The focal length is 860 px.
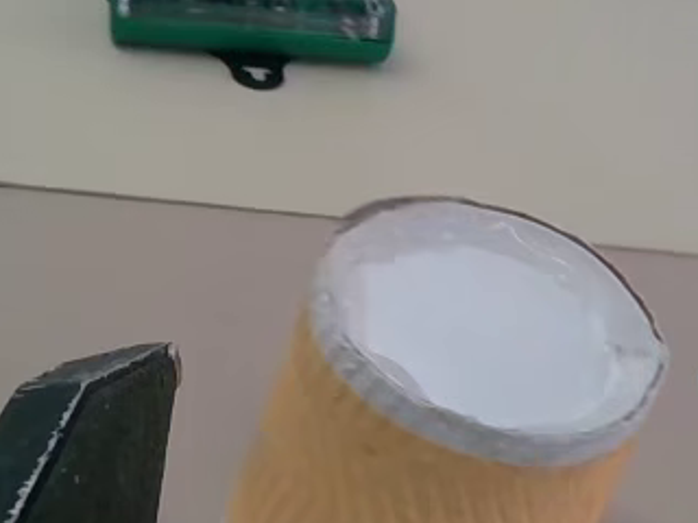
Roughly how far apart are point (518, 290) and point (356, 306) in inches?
1.12

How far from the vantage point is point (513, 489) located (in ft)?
0.385

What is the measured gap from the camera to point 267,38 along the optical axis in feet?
1.099

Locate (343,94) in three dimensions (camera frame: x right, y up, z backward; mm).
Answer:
(-2, 62, -330)

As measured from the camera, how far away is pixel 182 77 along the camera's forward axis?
12.38 inches

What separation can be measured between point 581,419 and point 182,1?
0.253 metres

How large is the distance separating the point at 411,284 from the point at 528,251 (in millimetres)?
25

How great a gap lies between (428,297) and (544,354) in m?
0.019

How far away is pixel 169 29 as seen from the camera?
32.3 cm

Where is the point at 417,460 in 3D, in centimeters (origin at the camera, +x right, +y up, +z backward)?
(0.9, -2.7, -11.4)

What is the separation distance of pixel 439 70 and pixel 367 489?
26.8cm

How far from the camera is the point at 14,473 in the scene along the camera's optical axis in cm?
6.4

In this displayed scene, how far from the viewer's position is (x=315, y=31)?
0.340 m

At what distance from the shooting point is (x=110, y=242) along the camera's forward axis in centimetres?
23.6

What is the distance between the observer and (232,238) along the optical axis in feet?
0.815

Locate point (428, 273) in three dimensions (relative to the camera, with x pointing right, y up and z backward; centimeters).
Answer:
(1.2, -0.2, -12.9)

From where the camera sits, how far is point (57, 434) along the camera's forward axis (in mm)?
68

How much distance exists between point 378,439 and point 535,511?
1.03 inches
